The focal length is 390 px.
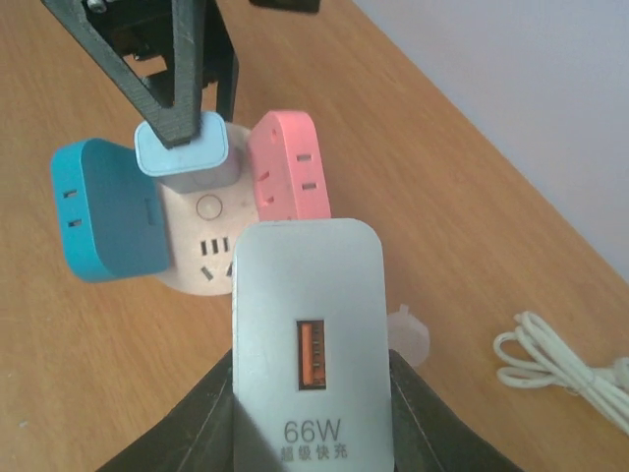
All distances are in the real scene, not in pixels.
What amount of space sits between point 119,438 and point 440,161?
0.442 m

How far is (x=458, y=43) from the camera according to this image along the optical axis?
1.779 feet

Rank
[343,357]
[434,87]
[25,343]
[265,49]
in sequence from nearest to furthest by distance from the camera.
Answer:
[343,357], [25,343], [265,49], [434,87]

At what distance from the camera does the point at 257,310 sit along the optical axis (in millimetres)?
82

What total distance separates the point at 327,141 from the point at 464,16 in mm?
271

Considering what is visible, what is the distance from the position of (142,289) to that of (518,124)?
495 millimetres

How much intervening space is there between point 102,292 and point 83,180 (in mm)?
170

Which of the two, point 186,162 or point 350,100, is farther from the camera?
point 350,100

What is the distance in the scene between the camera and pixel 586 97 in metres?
0.435

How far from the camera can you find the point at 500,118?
52.8 cm

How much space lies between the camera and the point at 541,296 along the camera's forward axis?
1.361ft

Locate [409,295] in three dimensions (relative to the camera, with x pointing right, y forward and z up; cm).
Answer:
(9.4, 37.2, -6.0)

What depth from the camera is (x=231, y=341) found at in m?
0.305

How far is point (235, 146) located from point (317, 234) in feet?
0.481

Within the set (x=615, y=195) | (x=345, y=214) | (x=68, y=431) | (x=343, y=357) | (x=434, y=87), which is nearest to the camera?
(x=343, y=357)

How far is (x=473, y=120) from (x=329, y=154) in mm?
256

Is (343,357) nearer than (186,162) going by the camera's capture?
Yes

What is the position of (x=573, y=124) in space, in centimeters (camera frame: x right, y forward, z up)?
(31.1, 45.5, 12.9)

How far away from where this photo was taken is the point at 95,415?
10.09 inches

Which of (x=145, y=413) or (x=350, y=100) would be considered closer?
(x=145, y=413)

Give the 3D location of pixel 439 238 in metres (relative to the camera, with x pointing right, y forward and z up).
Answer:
(0.140, 0.422, -0.006)

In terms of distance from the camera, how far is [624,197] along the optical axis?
437mm

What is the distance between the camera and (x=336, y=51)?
1.884 ft
